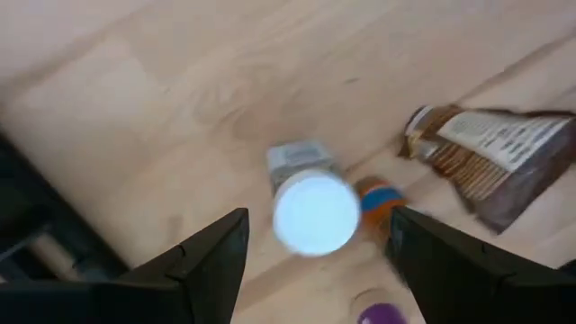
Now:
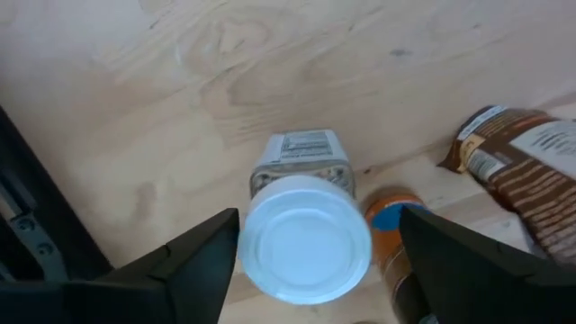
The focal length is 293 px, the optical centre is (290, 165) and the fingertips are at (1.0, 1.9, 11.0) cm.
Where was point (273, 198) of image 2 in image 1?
[292, 188]
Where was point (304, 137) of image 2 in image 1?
[297, 146]
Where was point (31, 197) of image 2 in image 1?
[83, 247]
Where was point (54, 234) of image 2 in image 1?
[107, 271]
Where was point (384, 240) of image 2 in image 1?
[371, 216]
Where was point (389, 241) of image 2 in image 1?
[374, 216]
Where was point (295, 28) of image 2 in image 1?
[273, 76]
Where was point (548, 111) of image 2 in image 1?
[461, 104]
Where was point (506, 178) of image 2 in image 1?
[437, 157]
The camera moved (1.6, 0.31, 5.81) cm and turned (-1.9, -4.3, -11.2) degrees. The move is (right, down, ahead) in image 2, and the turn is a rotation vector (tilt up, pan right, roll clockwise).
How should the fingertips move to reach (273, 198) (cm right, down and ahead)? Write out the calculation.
In image 1: (292, 188)
Lens distortion: small
Without the rotation = (292, 188) rotated by (1.9, 4.3, 11.2) degrees = (310, 180)
Parallax in x = 310 - 273 = 37 px
Pixels from centre = 310 - 290 = 20 px
Depth = (focal length * move right - pixels from centre * move ahead) / parallax = (293 * 1.6 - 20 * 5.81) / 37 = (468.8 - 116.2) / 37 = 352.6 / 37 = 9.5 cm
Right of the camera = (x - centre x) * depth / focal length = (273 - 290) * 9.5 / 293 = -0.6 cm
Down from the camera = (y - centre y) * depth / focal length = (198 - 165) * 9.5 / 293 = 1.1 cm
From the fingertips = (right, down, depth) - fingertips = (-0.6, 1.1, 9.5) - (1.0, 1.9, 11.0) = (-1.6, -0.8, -1.5) cm
Would closing now pinch that exact spot? maybe
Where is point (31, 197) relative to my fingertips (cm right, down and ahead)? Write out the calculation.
In image 1: (83, 247)
Lens distortion: small
Without the rotation = (83, 247) rotated by (1.9, 4.3, 11.2) degrees = (105, 196)
Parallax in x = 105 - 31 = 74 px
Pixels from centre = 105 - 290 = -185 px
Depth = (focal length * move right - pixels from centre * move ahead) / parallax = (293 * 1.6 - (-185) * 5.81) / 74 = (468.8 - (-1074.85)) / 74 = 1543.65 / 74 = 20.9 cm
Right of the camera: about -18.8 cm
Down from the camera: about 2.3 cm
From the fingertips = (right, down, depth) - fingertips = (-18.8, 2.3, 20.9) - (1.0, 1.9, 11.0) = (-19.8, 0.4, 9.9) cm
Would closing now pinch that exact spot? no
